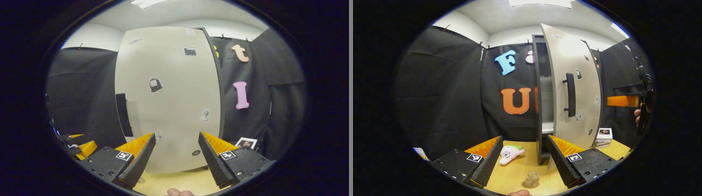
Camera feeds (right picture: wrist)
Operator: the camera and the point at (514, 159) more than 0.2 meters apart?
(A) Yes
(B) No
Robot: (A) Yes
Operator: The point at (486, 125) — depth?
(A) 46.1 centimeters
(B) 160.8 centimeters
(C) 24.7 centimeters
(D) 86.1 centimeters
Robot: (D) 86.1 centimeters
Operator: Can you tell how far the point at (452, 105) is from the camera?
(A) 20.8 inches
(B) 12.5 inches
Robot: (A) 20.8 inches
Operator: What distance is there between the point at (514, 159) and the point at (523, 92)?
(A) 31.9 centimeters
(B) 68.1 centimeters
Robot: (B) 68.1 centimeters
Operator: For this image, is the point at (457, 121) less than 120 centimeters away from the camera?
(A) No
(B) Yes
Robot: (B) Yes
